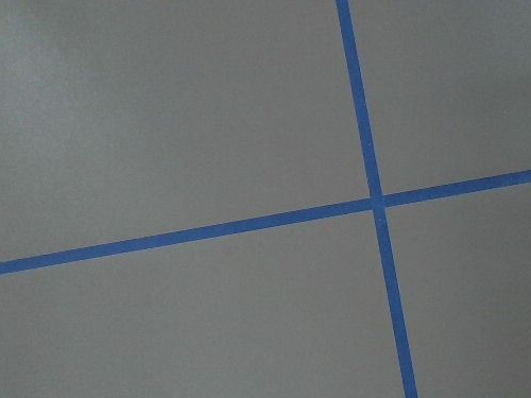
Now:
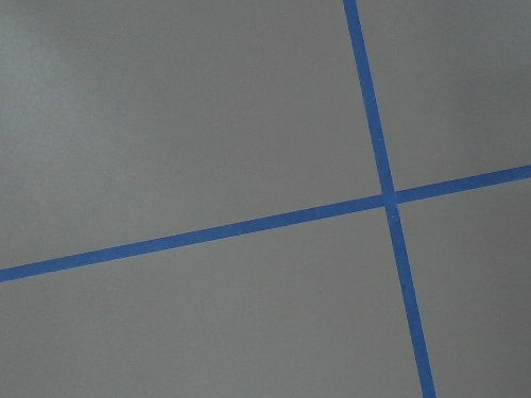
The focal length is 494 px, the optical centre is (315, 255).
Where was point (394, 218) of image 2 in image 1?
[381, 221]
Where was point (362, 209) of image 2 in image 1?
[351, 212]
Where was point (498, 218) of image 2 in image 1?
[482, 223]
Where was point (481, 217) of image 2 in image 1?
[466, 222]
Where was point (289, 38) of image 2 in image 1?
[284, 43]
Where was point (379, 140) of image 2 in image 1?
[369, 145]
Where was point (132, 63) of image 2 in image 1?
[130, 64]
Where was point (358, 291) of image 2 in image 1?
[345, 291]
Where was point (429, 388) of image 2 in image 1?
[411, 386]
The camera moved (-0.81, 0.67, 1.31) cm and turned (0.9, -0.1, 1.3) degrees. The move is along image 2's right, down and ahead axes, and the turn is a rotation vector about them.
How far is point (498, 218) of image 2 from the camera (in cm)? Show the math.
Same point in image 1: (482, 223)
Lens distortion: small
Without the rotation = (482, 223) rotated by (-0.9, 0.1, -1.3) degrees = (482, 227)
Disparity in x = 482 − 498 = -16 px
Pixels from centre = 482 − 315 = 167 px
Depth = (focal length × move right − pixels from centre × move ahead) ÷ disparity = (494 × (-0.81) − 167 × 1.31) ÷ (-16) = (-400.14 − 218.77) ÷ (-16) = -618.91 ÷ (-16) = 38.7 cm
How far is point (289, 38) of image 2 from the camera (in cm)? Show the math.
Same point in image 1: (284, 43)
Lens distortion: small
Without the rotation = (284, 43) rotated by (-0.9, 0.1, -1.3) degrees = (280, 53)
Disparity in y = 53 − 38 = 15 px
Pixels from centre = 53 − 255 = -202 px
Depth = (focal length × move down − pixels from centre × move ahead) ÷ disparity = (494 × 0.67 − (-202) × 1.31) ÷ 15 = (330.98 − (-264.62)) ÷ 15 = 595.6 ÷ 15 = 39.7 cm
